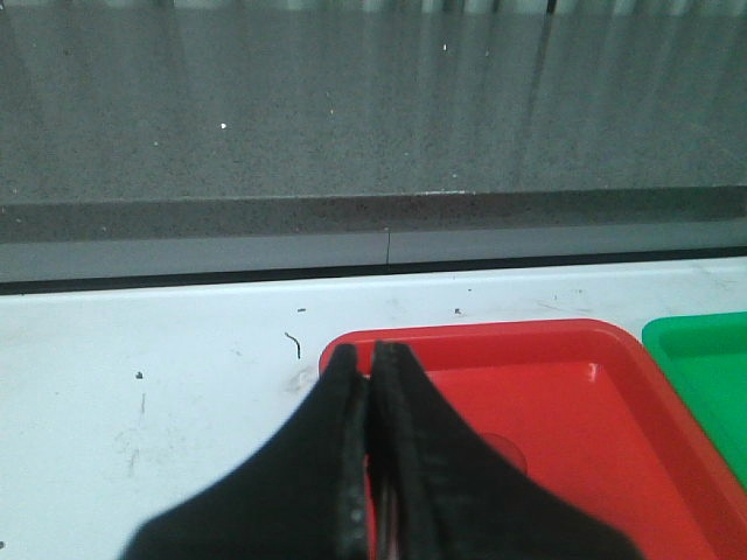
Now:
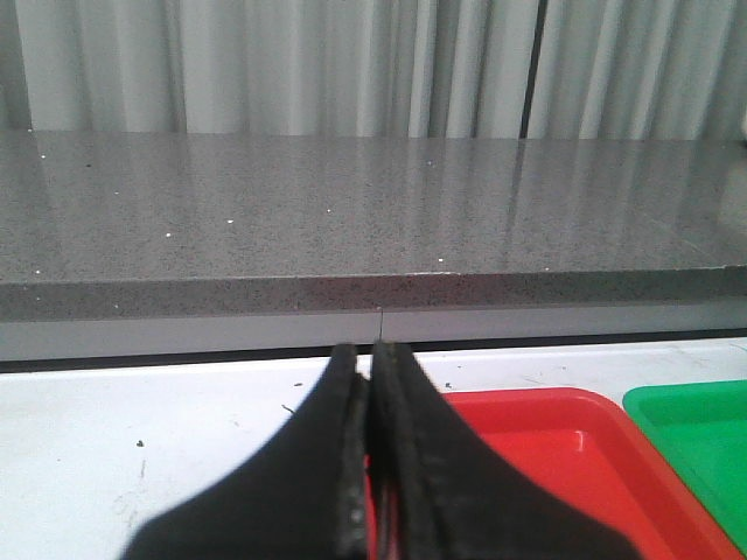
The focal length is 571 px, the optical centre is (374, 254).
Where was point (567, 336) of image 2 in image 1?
[586, 255]
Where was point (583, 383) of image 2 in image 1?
[599, 308]
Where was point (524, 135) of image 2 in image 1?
[552, 9]
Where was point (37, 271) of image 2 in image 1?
[15, 189]
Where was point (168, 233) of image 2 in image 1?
[156, 142]
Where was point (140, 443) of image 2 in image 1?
[139, 375]
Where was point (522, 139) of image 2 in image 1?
[549, 14]
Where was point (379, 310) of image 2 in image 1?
[387, 231]
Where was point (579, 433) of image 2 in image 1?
[592, 365]
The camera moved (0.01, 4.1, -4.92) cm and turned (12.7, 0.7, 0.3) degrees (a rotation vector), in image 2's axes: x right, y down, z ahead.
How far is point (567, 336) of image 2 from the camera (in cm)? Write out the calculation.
Match in image 1: (586, 255)
Lens distortion: small
With the camera's turn undone = (586, 255) rotated by (-12.7, -0.7, -0.3) degrees = (584, 382)
Parallax in y = 382 − 336 = 46 px
Pixels from centre = 382 − 254 = 128 px
Depth = (focal length × move down − pixels from centre × move ahead) / parallax = (571 × 4.1 − 128 × (-4.92)) / 46 = (2341.1 − (-629.76)) / 46 = 2970.86 / 46 = 64.6 cm
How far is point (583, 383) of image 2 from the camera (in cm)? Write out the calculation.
Match in image 1: (599, 308)
Lens distortion: small
With the camera's turn undone = (599, 308) rotated by (-12.7, -0.7, -0.3) degrees = (602, 439)
Parallax in y = 439 − 383 = 56 px
Pixels from centre = 439 − 254 = 185 px
Depth = (focal length × move down − pixels from centre × move ahead) / parallax = (571 × 4.1 − 185 × (-4.92)) / 56 = (2341.1 − (-910.2)) / 56 = 3251.3 / 56 = 58.1 cm
